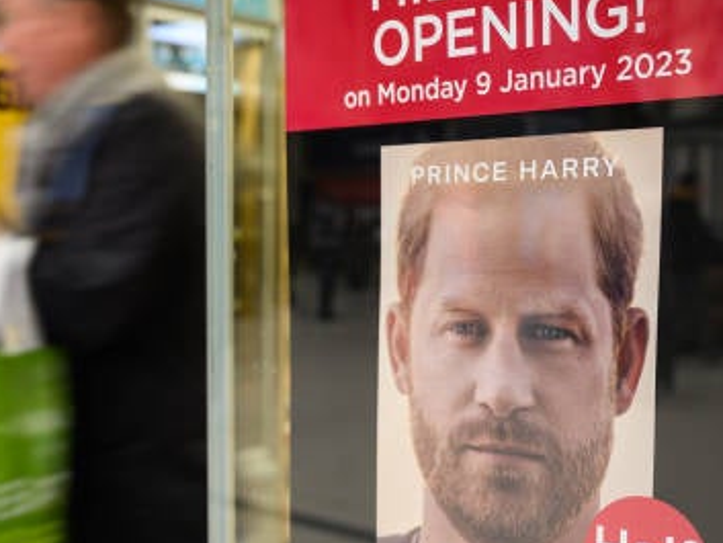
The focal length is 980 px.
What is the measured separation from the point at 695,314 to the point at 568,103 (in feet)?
0.92

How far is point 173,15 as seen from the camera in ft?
14.1

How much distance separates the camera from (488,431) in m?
1.22

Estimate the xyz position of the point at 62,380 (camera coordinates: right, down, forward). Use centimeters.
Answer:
(-48, 18, 160)

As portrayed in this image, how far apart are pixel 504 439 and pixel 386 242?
303mm

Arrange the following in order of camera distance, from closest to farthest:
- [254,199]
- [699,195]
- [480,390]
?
[699,195], [480,390], [254,199]

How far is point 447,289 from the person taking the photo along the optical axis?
1255 millimetres

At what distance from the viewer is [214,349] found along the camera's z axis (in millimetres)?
1556

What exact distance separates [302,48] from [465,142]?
314 millimetres

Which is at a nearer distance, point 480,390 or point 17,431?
point 480,390

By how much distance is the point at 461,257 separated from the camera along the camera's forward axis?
1.24 metres

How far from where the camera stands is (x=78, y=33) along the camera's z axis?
1.77m

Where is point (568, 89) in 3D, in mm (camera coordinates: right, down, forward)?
(238, -209, 1135)

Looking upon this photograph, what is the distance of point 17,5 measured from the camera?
5.89ft

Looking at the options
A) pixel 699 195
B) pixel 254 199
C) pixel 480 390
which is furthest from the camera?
pixel 254 199

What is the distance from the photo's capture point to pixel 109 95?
167cm

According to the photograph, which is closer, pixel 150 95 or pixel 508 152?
pixel 508 152

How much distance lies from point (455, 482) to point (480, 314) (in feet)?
0.73

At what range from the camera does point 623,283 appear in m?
1.10

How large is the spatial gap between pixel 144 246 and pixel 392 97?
51 centimetres

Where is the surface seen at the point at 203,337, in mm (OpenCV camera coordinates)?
(-274, 114, 1714)

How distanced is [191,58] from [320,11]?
3461mm

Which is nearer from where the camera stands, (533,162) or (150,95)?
(533,162)
